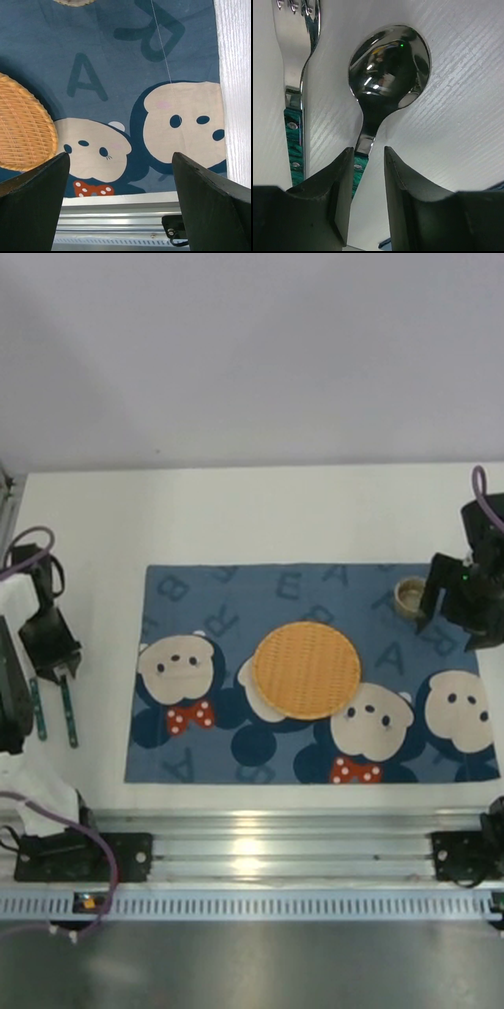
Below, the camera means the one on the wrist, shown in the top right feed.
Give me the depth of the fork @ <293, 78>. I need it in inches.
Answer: The camera is 4.7 in from the fork @ <293, 78>.
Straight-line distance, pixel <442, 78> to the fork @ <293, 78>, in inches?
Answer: Looks like 3.4 in.
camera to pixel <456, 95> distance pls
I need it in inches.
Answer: Around 4.9 in.
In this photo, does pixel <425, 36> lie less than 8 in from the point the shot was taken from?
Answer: yes
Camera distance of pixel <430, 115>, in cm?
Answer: Estimated at 13.6 cm.
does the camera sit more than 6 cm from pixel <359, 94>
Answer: yes
